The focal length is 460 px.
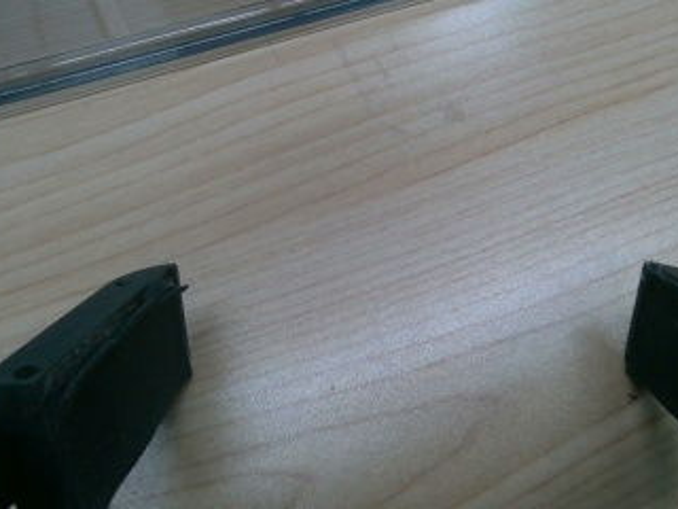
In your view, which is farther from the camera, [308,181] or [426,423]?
[308,181]

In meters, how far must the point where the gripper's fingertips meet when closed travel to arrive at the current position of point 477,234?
0.022

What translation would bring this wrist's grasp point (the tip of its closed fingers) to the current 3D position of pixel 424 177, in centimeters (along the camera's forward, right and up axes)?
(0.5, 0.7, 2.6)

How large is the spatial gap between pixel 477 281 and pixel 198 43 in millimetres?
109

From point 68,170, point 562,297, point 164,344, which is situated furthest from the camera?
point 68,170

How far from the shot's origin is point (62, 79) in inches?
5.35

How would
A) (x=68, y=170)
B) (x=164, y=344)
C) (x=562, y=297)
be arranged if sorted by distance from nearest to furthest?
1. (x=164, y=344)
2. (x=562, y=297)
3. (x=68, y=170)

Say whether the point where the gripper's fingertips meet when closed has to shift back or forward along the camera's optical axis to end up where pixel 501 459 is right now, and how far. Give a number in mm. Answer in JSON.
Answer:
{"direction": "back", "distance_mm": 25}

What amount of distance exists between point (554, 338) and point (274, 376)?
0.198ft

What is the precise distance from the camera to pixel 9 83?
135 millimetres

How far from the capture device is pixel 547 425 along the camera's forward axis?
0.090 meters

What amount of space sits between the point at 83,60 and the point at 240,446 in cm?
12.1

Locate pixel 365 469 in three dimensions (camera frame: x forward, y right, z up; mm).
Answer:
(88, 5, -41)

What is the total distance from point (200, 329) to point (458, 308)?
0.188 feet

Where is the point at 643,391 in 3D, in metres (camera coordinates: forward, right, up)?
(0.092, 0.063, -0.028)

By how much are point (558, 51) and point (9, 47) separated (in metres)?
0.167

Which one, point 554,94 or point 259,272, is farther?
point 554,94

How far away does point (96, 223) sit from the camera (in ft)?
0.376

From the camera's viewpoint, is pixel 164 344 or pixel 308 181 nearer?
pixel 164 344

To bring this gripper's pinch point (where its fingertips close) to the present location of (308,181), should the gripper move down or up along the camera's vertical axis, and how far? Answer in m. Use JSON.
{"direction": "up", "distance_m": 0.025}

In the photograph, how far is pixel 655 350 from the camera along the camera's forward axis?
76 mm

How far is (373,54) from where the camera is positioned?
0.137 meters

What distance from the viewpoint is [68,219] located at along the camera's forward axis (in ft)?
0.379

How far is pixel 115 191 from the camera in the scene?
0.119 metres

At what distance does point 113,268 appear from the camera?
10.9cm

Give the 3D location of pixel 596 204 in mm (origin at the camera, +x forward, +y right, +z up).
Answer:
(112, 64, 12)

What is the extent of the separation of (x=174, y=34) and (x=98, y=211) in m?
0.064
